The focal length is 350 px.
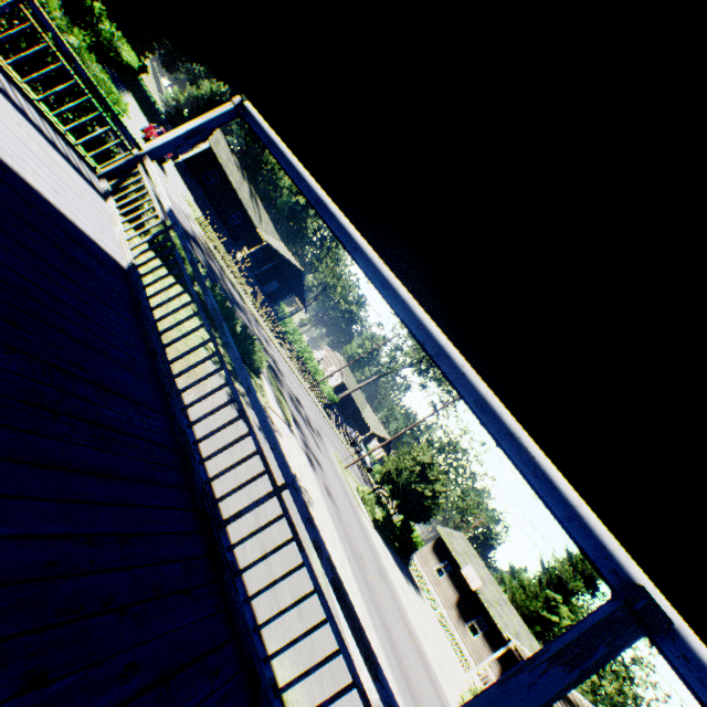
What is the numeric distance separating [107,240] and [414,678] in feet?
54.0

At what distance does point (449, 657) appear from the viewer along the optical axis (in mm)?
25266

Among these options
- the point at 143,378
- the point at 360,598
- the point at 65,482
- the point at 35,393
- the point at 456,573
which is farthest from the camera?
the point at 456,573

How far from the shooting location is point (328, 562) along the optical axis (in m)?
3.52

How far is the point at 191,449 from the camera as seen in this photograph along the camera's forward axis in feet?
14.1

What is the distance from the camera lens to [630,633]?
113 inches

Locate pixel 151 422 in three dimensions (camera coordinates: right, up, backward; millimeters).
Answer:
(-2295, -786, -4023)

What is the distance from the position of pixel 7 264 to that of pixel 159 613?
10.8ft

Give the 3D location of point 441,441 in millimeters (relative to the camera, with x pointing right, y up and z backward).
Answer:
(17577, -17577, -70750)

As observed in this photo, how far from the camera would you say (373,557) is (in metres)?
18.9

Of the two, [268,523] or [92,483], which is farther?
[268,523]

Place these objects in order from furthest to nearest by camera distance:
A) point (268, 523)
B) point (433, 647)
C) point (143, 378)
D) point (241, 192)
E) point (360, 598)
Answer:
1. point (241, 192)
2. point (433, 647)
3. point (360, 598)
4. point (143, 378)
5. point (268, 523)

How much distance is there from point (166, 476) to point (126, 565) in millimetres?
1150

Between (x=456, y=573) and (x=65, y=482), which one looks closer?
(x=65, y=482)

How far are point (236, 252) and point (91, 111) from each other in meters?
32.9

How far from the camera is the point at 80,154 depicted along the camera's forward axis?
6.81 metres

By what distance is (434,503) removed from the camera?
31984mm

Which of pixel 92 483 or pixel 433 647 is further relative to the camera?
pixel 433 647

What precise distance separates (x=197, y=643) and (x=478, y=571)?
39596 mm

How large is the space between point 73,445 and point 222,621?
2.08 m

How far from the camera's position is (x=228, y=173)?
1532 inches

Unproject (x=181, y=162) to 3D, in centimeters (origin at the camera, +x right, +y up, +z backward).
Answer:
(-1825, 2025, -3756)

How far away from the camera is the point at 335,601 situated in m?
9.43
